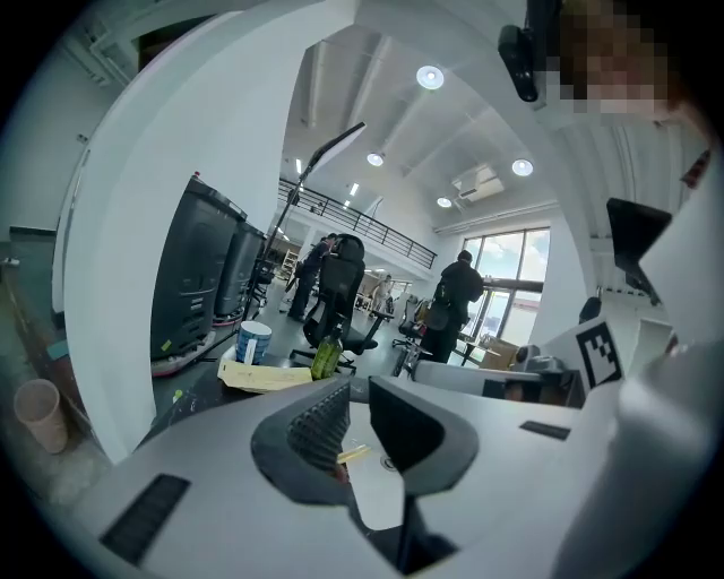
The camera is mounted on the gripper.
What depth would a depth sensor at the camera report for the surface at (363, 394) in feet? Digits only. 1.4
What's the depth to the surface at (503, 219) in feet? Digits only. 13.0
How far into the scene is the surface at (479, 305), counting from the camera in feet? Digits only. 15.3
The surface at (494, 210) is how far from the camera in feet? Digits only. 13.0
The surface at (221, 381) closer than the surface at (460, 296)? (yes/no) Yes.
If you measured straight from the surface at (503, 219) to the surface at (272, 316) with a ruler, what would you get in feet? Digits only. 20.7
